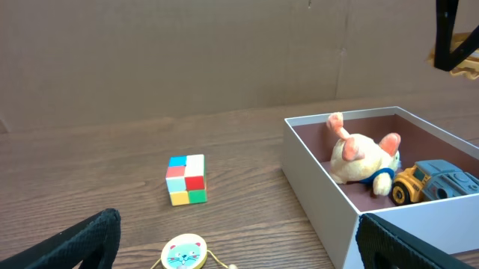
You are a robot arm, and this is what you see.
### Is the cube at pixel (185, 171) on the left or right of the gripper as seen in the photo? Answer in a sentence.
To center on the cube at pixel (185, 171), the arm must translate left.

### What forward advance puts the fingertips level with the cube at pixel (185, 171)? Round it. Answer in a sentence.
Along where the gripper points, the separation between its tips and the cube at pixel (185, 171) is 20 centimeters.

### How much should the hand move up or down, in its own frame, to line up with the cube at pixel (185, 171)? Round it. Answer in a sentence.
The TCP, moving up or down in the end effector's frame to center on the cube at pixel (185, 171), needs to go 11 centimeters down.

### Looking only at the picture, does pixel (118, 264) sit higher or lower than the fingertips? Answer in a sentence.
In the picture, pixel (118, 264) appears lower than the fingertips.

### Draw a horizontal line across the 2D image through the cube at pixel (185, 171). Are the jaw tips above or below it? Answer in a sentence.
The jaw tips appear below the cube at pixel (185, 171) in the 2D image.

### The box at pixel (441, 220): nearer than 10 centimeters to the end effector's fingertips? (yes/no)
No.

